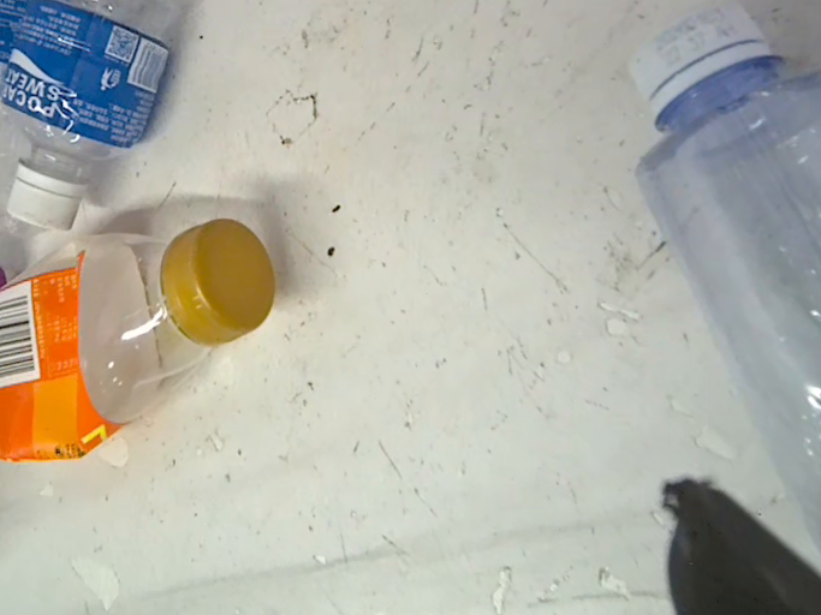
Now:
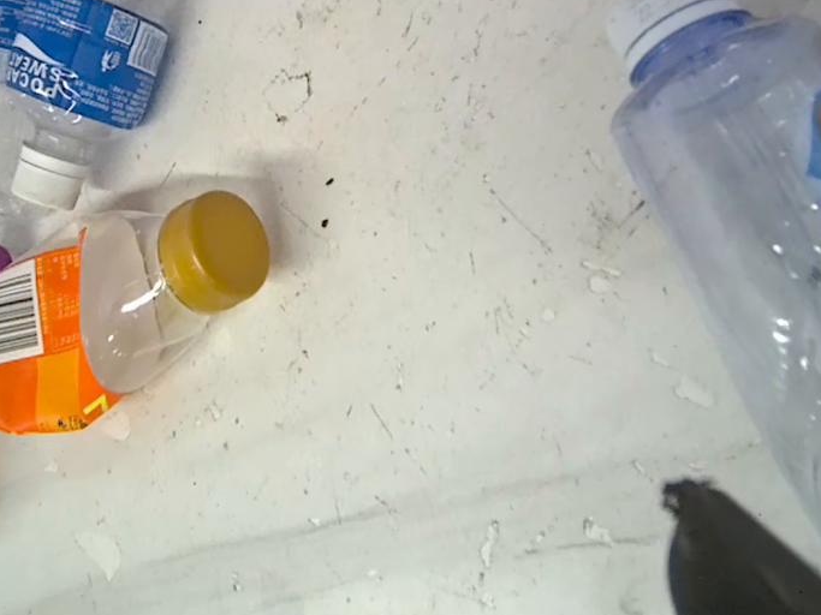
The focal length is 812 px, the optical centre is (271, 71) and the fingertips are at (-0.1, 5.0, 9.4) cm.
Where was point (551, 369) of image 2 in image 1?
[566, 412]
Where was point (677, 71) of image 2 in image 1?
[707, 119]
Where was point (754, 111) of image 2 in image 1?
[781, 152]
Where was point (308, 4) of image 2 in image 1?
[314, 23]
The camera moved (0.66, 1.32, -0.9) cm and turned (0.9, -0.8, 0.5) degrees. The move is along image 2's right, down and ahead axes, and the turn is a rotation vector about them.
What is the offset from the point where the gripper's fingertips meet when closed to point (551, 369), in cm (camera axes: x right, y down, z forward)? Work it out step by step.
In image 1: (566, 412)
Lens distortion: small
With the camera's turn undone = (566, 412) rotated by (-0.9, 0.8, -0.5) degrees = (584, 426)
Parallax in y = 426 - 369 = 57 px
Pixels from centre = 426 - 71 = 355 px
Depth = (focal length * move down - pixels from centre * move ahead) / parallax = (812 * 1.32 - 355 * (-0.9)) / 57 = (1071.84 - (-319.5)) / 57 = 1391.34 / 57 = 24.4 cm
Right of the camera: about 8.4 cm
Down from the camera: about 8.4 cm
From the fingertips = (right, down, depth) - fingertips = (8.4, 8.4, 24.4) - (-0.1, 5.0, 9.4) = (8.5, 3.4, 15.0) cm
Would the fingertips close on that exact spot? no
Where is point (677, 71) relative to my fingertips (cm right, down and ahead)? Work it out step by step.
In image 1: (707, 119)
Lens distortion: small
With the camera's turn undone = (707, 119) rotated by (-0.9, 0.8, -0.5) degrees = (723, 128)
Parallax in y = 128 - 71 = 57 px
Pixels from centre = 128 - 71 = 57 px
Depth = (focal length * move down - pixels from centre * move ahead) / parallax = (812 * 1.32 - 57 * (-0.9)) / 57 = (1071.84 - (-51.3)) / 57 = 1123.14 / 57 = 19.7 cm
Right of the camera = (x - centre x) * depth / focal length = (677 - 271) * 19.7 / 812 = 9.8 cm
Down from the camera = (y - centre y) * depth / focal length = (71 - 71) * 19.7 / 812 = 0.0 cm
From the fingertips = (right, down, depth) - fingertips = (9.8, 0.0, 19.7) - (-0.1, 5.0, 9.4) = (9.9, -5.0, 10.3) cm
Would the fingertips close on that exact spot? no
